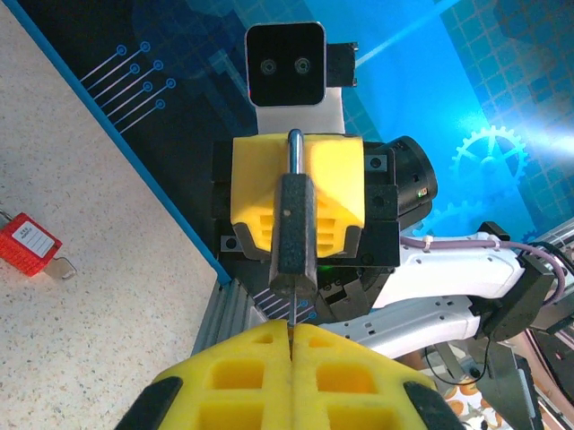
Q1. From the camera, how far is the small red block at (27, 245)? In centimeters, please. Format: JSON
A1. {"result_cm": 29.9}

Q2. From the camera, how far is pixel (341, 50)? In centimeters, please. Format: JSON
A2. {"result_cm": 18.5}

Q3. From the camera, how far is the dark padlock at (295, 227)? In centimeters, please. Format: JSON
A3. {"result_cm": 8.9}

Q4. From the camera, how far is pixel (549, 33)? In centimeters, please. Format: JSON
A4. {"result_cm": 61.5}

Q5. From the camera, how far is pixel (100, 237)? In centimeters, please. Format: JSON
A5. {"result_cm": 42.6}

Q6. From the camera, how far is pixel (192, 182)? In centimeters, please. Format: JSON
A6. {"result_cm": 68.6}

